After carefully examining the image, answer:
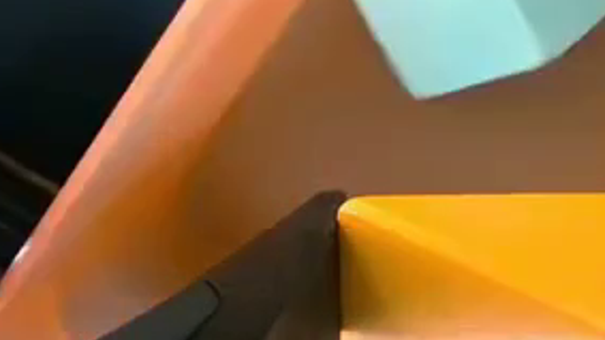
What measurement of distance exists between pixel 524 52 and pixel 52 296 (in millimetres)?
116

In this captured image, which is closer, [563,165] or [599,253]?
[599,253]

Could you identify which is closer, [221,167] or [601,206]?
[601,206]

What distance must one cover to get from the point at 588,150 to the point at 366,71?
54mm

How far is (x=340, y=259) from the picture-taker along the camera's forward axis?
0.297ft

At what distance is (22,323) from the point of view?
0.554ft

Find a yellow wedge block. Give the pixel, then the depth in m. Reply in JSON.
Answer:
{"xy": [524, 283], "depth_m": 0.073}

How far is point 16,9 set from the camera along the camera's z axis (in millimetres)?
166

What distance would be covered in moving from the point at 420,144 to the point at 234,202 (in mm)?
45

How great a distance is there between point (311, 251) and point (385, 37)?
0.065m

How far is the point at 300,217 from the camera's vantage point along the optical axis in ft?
0.313

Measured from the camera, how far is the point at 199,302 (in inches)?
2.84

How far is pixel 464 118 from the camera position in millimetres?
151

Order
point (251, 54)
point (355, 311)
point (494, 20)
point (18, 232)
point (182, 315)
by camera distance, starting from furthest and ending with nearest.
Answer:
point (18, 232)
point (251, 54)
point (494, 20)
point (355, 311)
point (182, 315)

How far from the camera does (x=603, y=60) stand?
0.143 meters

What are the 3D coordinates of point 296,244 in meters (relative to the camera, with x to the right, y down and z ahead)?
(0.000, 0.009, 0.086)

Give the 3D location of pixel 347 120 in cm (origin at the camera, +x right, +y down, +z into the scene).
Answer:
(1.0, -1.1, 15.5)

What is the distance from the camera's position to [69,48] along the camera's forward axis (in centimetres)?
16.7
